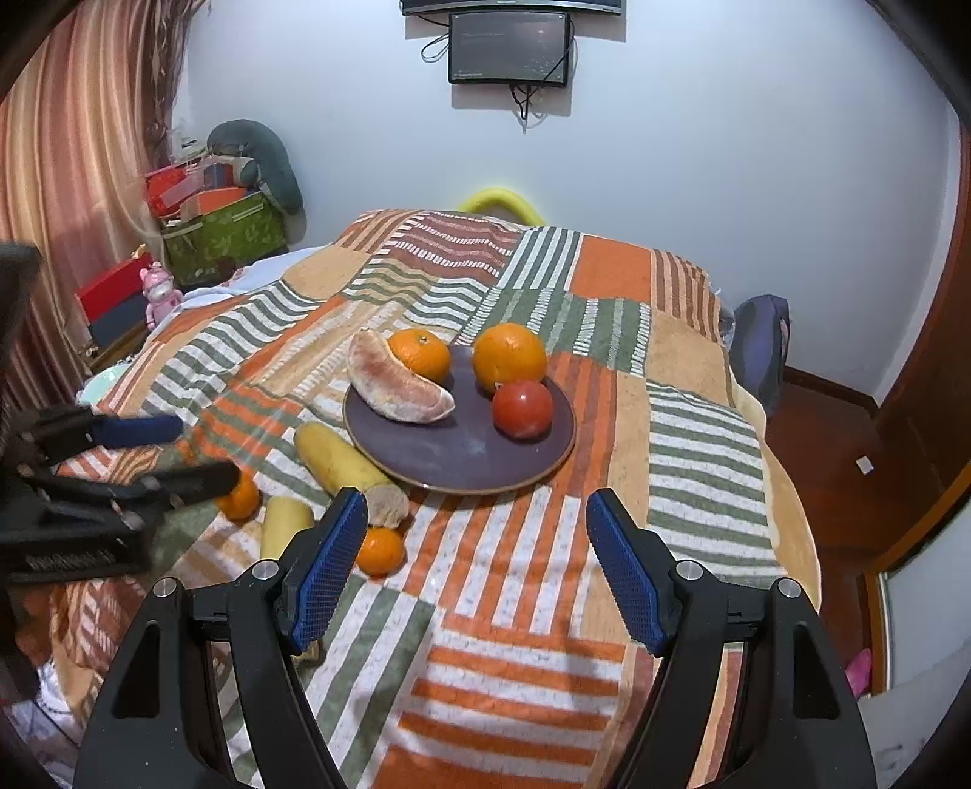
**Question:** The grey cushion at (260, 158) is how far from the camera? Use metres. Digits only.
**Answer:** 1.129

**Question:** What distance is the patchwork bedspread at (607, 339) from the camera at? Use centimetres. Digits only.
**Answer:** 40.4

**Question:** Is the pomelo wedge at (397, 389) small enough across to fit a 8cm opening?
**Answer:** yes

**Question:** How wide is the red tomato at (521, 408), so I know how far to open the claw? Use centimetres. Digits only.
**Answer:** 5.0

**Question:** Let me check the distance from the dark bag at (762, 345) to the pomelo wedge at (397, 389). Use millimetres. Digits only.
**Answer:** 1296

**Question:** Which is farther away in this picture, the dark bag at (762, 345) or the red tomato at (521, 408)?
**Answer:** dark bag

